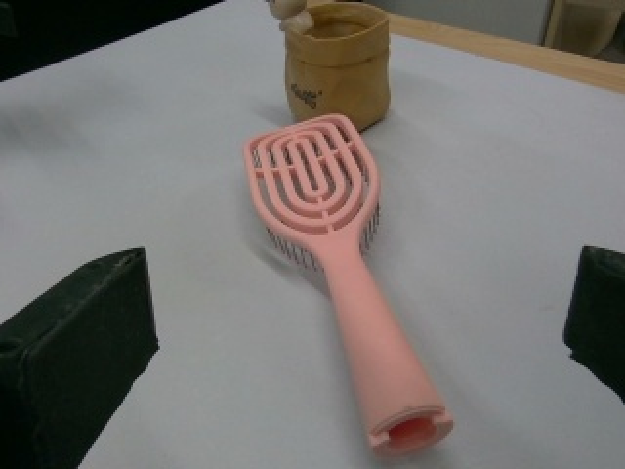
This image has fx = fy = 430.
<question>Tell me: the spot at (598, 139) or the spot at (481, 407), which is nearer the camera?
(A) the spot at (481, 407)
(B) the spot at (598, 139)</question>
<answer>A</answer>
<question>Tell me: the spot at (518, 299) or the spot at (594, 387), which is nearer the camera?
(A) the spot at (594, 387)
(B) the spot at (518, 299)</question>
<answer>A</answer>
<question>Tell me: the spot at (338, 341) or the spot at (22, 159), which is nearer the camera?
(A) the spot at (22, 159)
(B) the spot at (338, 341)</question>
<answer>B</answer>
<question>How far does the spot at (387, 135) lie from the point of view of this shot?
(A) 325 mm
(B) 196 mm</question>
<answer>A</answer>
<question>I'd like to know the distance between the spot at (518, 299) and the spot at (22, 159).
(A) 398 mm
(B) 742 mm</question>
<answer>A</answer>
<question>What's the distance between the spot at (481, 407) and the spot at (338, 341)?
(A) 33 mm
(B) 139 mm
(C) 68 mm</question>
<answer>C</answer>
